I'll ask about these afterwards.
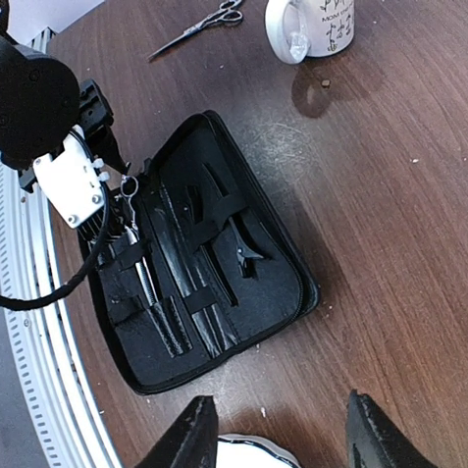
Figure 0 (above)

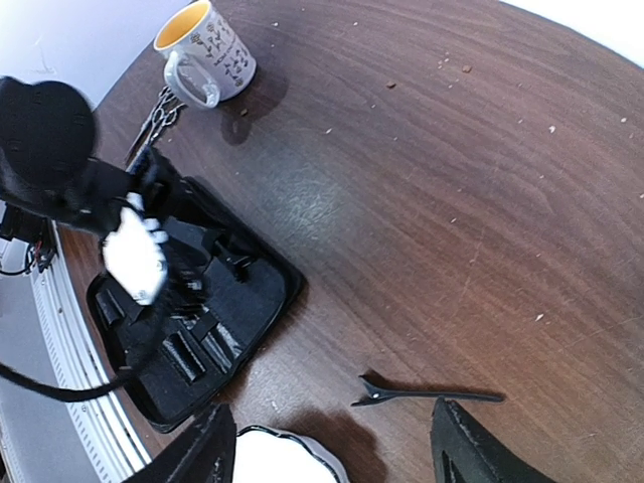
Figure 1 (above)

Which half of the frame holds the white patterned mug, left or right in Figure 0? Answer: right
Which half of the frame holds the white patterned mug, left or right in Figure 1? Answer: left
